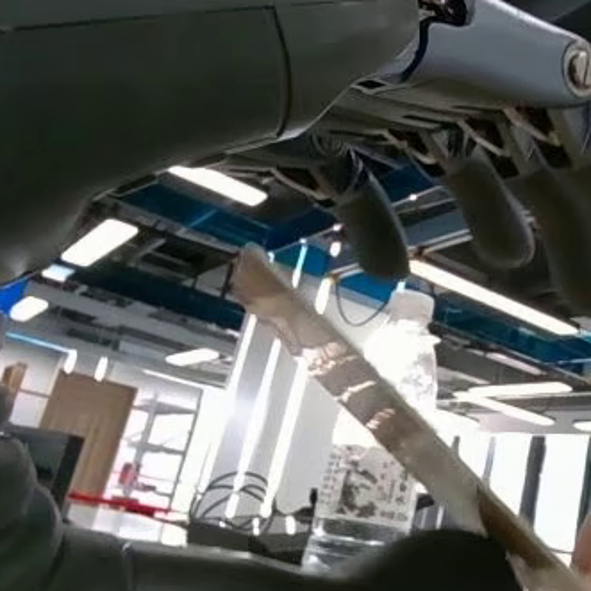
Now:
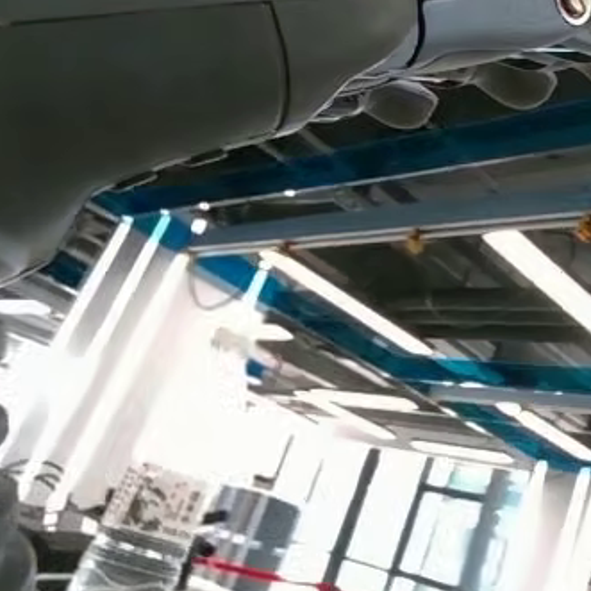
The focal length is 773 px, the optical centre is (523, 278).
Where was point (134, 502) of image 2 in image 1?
[345, 489]
